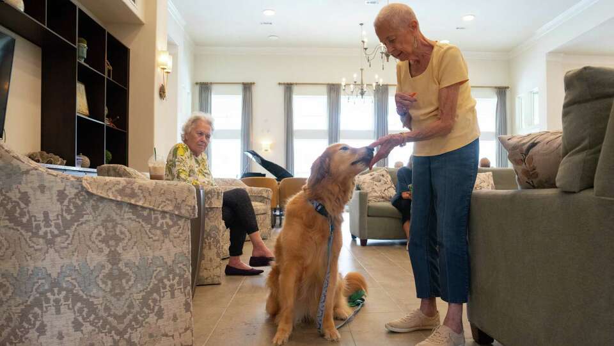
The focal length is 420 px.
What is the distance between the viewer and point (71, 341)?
51.6 inches

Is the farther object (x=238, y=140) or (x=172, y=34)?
(x=238, y=140)

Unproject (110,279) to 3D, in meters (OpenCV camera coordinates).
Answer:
(-0.63, 0.34, 1.34)

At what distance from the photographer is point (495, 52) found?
11.0 meters

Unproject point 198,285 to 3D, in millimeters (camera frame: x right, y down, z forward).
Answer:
(-733, 759, 2818)

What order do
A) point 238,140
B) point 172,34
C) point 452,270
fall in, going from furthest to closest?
point 238,140
point 172,34
point 452,270

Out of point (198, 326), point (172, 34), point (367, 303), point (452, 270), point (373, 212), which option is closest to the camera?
point (452, 270)

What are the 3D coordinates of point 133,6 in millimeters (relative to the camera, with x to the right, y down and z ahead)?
(-2042, -1959, 4902)

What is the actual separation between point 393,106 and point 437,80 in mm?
9578

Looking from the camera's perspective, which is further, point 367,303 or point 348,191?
point 367,303

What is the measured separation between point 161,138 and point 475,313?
197 inches

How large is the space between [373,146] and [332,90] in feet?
29.7

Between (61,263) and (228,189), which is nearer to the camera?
(61,263)

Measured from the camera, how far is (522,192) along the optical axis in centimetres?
135

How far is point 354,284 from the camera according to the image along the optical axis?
7.96ft

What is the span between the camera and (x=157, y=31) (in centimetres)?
535

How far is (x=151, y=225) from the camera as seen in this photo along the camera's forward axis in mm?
1398

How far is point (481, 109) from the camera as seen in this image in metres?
11.3

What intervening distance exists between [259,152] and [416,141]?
30.0 feet

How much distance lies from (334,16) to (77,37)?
565cm

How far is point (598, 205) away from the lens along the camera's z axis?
1.01m

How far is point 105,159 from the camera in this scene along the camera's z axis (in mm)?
4785

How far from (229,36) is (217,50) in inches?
34.3
